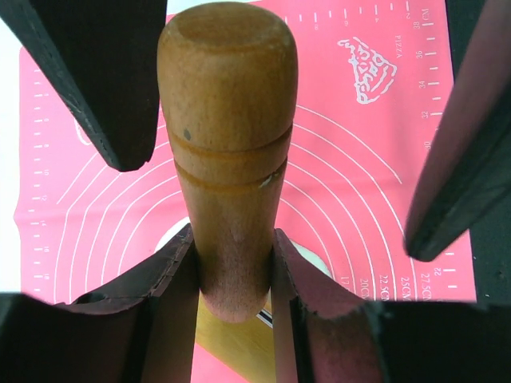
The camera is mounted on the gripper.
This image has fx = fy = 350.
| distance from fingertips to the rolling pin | 10.0 centimetres |
